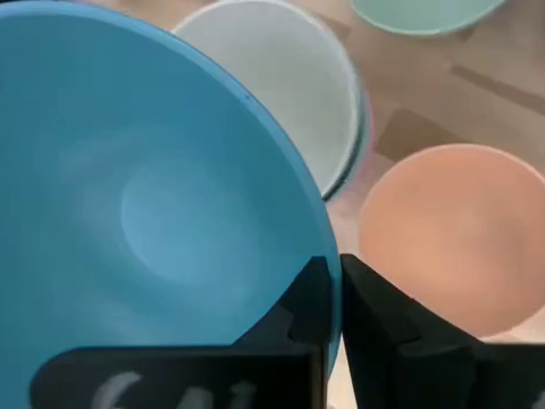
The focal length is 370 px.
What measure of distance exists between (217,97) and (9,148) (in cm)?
7.9

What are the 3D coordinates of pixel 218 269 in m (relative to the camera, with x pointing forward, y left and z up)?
(0.151, 0.022, -0.027)

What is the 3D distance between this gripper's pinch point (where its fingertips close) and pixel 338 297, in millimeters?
19

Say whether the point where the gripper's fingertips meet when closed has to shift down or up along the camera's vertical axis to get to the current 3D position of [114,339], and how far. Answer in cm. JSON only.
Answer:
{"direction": "down", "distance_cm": 3.5}

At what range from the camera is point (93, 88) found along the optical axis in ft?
0.400

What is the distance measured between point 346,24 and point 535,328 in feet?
1.079

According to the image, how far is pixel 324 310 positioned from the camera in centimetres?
7.2

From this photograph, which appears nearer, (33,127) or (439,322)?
(439,322)

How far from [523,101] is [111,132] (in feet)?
1.046

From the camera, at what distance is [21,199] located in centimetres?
14.3

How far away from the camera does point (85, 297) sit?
15.6 cm

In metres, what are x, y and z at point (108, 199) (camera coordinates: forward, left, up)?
(0.155, 0.067, 0.002)

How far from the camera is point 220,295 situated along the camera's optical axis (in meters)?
0.152

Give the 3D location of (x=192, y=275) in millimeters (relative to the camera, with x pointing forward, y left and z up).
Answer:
(155, 33, -30)

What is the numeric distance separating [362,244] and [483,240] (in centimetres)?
12.1

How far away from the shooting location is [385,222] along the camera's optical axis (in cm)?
32.8

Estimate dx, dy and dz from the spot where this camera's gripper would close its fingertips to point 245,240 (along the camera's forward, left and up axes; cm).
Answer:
(3.5, 2.8, 0.6)

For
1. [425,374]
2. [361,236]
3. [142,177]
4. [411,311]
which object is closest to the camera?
[425,374]

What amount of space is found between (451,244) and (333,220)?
0.374 feet

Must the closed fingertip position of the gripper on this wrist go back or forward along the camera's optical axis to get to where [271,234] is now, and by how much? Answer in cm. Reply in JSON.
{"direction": "forward", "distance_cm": 2.6}

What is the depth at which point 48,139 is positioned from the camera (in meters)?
0.136

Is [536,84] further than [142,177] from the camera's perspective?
Yes

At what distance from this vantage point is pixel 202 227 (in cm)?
15.1

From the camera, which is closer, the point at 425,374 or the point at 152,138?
the point at 425,374

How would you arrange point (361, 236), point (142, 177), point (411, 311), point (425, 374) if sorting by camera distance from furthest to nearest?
point (361, 236)
point (142, 177)
point (411, 311)
point (425, 374)

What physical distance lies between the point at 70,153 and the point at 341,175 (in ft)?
0.489

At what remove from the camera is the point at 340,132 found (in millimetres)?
229
